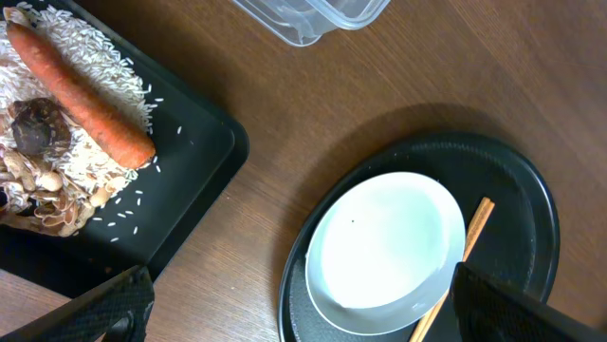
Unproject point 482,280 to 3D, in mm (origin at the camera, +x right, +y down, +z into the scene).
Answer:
(47, 28, 80)

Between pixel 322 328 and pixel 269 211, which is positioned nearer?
pixel 269 211

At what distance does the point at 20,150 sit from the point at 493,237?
1.563ft

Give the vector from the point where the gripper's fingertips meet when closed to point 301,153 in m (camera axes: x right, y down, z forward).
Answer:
(-0.002, -0.052, 0.206)

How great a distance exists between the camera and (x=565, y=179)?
39.6 cm

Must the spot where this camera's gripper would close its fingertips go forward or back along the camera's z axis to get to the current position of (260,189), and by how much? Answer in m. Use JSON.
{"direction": "forward", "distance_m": 0.203}

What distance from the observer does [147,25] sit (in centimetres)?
24.6

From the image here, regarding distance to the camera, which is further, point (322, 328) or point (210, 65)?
point (322, 328)

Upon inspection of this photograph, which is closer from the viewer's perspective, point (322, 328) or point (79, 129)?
point (79, 129)

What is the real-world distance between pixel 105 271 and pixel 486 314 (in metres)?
0.304

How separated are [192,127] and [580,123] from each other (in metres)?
0.460

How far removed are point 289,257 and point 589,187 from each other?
1.366 ft

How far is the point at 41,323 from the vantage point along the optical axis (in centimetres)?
6.1

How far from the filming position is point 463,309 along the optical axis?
0.292 feet

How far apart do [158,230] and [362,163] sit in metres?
0.203

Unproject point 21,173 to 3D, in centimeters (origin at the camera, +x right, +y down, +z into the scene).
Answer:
(-21.0, 0.1, 22.6)

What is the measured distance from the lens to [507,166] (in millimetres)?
357

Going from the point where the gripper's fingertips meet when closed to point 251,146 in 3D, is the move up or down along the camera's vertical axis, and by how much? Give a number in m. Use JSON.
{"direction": "up", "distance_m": 0.057}

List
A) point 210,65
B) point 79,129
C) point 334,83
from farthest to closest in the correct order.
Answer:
point 334,83 > point 210,65 > point 79,129

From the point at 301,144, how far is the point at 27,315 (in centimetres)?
28.8

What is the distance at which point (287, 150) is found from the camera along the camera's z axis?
0.297 meters

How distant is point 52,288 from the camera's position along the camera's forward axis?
0.232 metres

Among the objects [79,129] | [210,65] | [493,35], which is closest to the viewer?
[79,129]

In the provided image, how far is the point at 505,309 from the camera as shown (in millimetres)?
70

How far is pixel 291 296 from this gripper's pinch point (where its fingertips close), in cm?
25.6

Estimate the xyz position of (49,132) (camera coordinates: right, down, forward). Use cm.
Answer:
(-18.1, -2.8, 21.6)

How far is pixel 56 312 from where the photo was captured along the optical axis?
6.5cm
